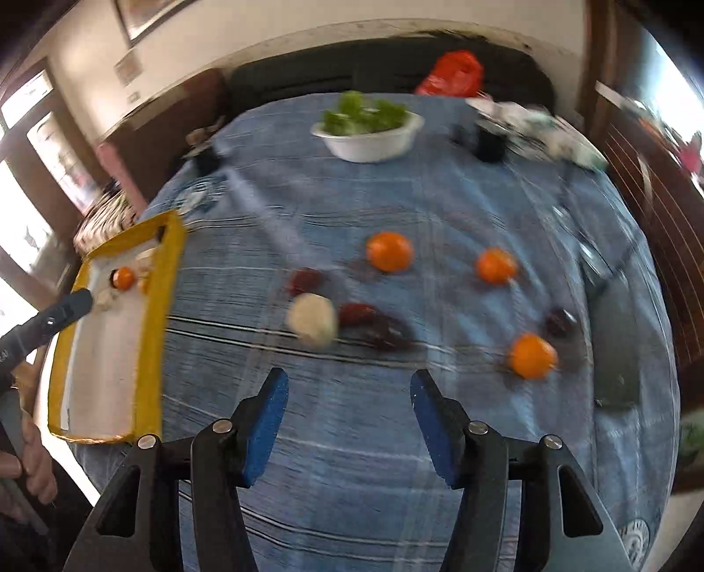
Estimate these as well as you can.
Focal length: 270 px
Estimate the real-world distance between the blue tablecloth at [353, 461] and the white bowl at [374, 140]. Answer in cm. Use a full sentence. The distance separating the blue tablecloth at [353, 461] and the white bowl at [374, 140] is roughly 34.6 cm.
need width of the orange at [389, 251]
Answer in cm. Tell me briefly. The orange at [389, 251] has a width of 4.4 cm.
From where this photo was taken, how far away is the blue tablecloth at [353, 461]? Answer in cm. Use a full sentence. Measured from the camera, the blue tablecloth at [353, 461] is 17.1 cm away.
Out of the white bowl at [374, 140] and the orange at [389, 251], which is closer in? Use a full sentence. Of the white bowl at [374, 140] and the orange at [389, 251], the one in front from the camera's view is the orange.
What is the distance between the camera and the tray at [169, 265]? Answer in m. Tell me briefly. The tray at [169, 265] is at a depth of 0.288 m.
